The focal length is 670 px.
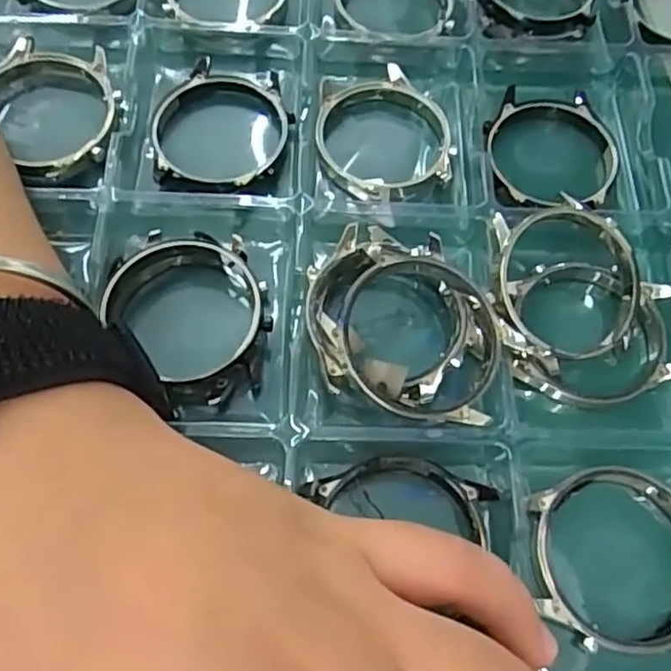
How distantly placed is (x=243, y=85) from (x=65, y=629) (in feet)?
0.61

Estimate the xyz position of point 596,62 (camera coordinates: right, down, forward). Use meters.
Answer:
(0.099, -0.103, 0.247)

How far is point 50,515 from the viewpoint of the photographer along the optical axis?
0.377 ft

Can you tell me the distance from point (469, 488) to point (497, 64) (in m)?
0.17

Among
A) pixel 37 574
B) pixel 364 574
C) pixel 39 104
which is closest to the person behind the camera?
pixel 37 574

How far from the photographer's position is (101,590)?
0.363 ft

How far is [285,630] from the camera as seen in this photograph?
11.7 centimetres

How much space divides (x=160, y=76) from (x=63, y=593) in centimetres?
19.0

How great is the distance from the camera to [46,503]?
0.380ft

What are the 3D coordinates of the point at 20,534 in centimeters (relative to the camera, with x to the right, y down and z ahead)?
(-5.1, 3.2, 11.1)

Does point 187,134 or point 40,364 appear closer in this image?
point 40,364

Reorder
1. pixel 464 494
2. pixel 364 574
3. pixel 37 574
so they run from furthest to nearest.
pixel 464 494, pixel 364 574, pixel 37 574

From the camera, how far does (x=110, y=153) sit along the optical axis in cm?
22.3

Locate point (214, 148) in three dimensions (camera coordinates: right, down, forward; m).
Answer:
(-0.042, -0.065, 0.233)

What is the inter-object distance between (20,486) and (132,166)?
14.0 centimetres

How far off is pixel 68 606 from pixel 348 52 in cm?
20.6

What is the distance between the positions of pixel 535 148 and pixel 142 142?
138 millimetres

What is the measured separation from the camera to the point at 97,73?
232 mm

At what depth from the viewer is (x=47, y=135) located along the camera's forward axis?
23.3cm

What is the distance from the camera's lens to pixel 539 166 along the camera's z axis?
0.23 metres

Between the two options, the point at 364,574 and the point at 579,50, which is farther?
the point at 579,50

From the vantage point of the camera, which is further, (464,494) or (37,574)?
(464,494)

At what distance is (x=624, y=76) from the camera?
24.7 cm
